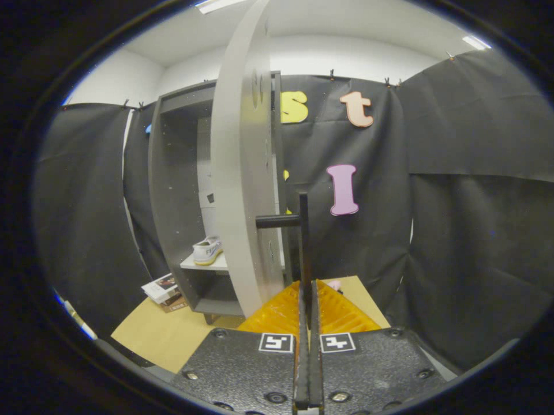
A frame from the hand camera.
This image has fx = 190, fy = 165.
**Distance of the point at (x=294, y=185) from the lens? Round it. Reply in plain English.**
The point at (x=294, y=185) sits about 109 centimeters away.

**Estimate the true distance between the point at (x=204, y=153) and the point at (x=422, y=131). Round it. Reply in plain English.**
roughly 119 centimeters

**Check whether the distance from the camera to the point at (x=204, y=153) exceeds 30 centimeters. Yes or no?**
Yes.

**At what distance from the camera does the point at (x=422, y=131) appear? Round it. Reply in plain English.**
Its depth is about 79 centimeters.

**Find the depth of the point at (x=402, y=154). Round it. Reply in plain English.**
Around 99 centimeters.

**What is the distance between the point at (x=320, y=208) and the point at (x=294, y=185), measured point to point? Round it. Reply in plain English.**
I'd say 22 centimeters.

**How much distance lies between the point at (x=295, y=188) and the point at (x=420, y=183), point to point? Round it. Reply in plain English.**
I get 79 centimeters.

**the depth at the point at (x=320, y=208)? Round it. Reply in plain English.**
108 centimeters.

